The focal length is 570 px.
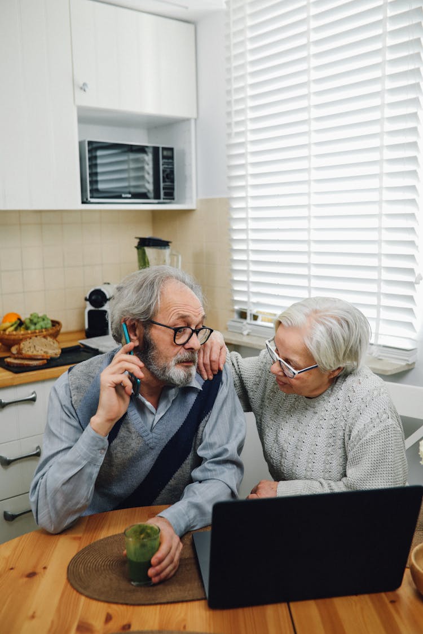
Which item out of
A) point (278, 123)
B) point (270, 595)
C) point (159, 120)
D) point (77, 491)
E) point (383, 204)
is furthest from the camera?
point (159, 120)

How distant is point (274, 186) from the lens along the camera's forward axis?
2.61m

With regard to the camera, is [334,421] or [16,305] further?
[16,305]

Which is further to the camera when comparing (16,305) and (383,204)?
(16,305)

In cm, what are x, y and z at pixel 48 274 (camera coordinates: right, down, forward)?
(-86, -23, 300)

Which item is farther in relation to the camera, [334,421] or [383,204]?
[383,204]

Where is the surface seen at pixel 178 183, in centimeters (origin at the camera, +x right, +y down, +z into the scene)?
(-19, -75, 318)

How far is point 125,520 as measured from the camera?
131 cm

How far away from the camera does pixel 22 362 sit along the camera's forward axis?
240 centimetres

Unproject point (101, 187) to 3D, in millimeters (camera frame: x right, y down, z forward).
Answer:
(-536, -634, 2766)

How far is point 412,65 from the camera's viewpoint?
77.9 inches

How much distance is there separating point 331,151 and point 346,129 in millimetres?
103

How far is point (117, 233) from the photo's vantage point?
10.7 feet

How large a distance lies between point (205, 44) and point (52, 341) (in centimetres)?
171

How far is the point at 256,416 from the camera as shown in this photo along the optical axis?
181cm

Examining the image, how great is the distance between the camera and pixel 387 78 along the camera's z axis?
80.7 inches

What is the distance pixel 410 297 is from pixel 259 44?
1374mm

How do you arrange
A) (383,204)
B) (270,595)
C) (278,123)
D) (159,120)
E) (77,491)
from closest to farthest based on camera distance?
(270,595) < (77,491) < (383,204) < (278,123) < (159,120)

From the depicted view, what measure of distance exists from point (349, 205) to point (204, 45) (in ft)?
4.31

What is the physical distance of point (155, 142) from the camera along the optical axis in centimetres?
331

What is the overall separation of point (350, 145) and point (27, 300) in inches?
69.2

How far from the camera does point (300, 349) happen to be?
1.49 m

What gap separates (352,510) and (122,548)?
51cm
